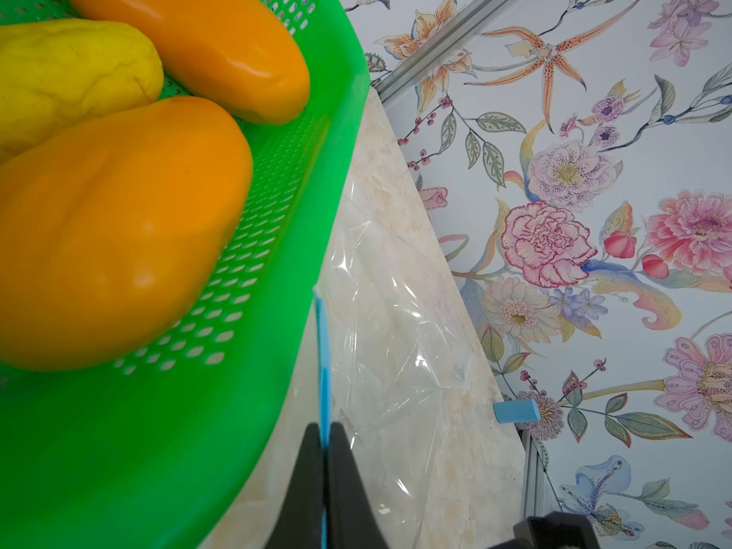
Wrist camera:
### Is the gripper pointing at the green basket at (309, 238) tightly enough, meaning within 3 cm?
no

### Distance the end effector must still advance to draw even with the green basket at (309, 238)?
Looks like 1.6 in.

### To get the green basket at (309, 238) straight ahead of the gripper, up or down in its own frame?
Shift up.

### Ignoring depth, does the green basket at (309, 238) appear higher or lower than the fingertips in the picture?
In the picture, the green basket at (309, 238) appears higher than the fingertips.

